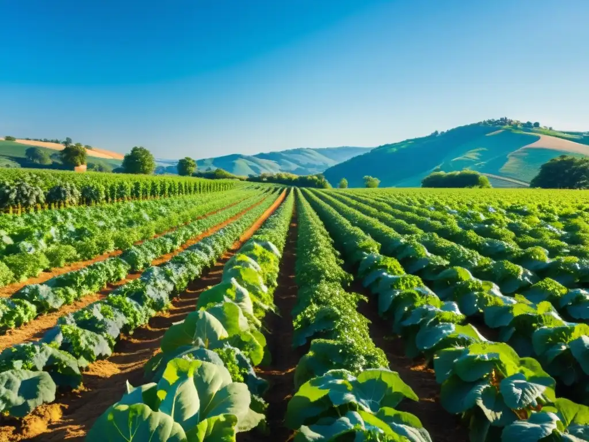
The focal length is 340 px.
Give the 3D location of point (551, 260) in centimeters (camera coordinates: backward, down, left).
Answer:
(-954, 109, -712)

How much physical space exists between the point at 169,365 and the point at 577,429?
390 centimetres

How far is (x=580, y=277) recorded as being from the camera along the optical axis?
29.0ft

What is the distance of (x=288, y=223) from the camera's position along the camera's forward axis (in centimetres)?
2389

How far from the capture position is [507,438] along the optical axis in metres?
3.19

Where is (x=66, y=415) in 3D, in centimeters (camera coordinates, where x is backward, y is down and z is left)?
(-490, 276, 324)

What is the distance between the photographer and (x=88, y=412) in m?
4.95

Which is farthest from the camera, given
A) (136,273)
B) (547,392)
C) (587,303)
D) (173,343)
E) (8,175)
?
(8,175)

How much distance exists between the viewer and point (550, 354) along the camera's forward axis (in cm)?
475

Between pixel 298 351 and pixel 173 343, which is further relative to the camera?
pixel 298 351

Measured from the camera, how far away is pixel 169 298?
9617 millimetres

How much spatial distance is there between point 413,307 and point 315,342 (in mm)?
2667

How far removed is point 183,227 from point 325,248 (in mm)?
10074

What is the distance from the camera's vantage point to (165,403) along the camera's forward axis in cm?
302

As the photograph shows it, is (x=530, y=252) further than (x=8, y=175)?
No

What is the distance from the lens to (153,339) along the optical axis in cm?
754

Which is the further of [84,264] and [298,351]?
[84,264]

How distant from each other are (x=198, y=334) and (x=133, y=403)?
180cm

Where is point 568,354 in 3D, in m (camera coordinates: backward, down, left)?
(-4.86, 1.88, -3.86)

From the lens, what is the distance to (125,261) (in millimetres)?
11891

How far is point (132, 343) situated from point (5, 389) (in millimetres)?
3001

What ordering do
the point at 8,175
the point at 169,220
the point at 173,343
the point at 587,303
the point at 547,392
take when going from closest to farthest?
the point at 547,392, the point at 173,343, the point at 587,303, the point at 169,220, the point at 8,175

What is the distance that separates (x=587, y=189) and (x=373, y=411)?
87244 mm
